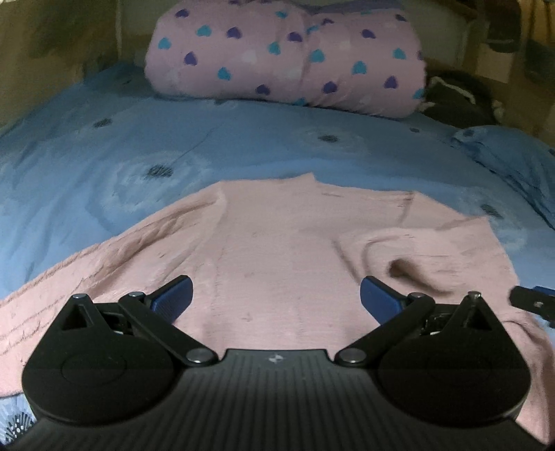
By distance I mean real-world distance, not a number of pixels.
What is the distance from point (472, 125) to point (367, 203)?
2.909 feet

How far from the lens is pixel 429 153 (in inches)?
21.83

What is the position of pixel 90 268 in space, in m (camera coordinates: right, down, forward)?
(-0.171, 0.045, 0.190)

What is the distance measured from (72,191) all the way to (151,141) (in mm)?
199

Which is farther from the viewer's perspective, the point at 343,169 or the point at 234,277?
the point at 343,169

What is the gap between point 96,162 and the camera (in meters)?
0.387

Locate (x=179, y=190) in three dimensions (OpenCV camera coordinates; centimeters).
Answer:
(-13.3, -3.9, 33.4)

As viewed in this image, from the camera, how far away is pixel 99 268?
193 millimetres

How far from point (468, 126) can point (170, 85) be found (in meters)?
1.100

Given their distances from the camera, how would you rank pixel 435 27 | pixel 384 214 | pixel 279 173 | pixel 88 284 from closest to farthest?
1. pixel 88 284
2. pixel 384 214
3. pixel 279 173
4. pixel 435 27

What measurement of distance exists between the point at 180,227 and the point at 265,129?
35.2cm

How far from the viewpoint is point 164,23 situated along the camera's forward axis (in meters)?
0.534

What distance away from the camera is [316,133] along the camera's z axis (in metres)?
0.565

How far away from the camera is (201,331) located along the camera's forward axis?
0.183 metres

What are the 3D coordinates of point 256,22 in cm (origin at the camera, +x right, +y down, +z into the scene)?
(-5.7, -54.0, 56.0)

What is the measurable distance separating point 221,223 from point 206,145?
23.7cm

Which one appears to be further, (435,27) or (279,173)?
(435,27)

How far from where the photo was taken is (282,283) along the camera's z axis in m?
0.229

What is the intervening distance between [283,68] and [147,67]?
40.3 centimetres

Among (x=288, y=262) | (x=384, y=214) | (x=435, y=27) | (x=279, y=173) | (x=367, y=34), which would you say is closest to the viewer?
(x=288, y=262)

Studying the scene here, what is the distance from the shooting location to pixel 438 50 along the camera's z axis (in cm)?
93.4

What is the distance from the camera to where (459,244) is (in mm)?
277

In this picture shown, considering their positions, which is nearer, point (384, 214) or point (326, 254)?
point (326, 254)
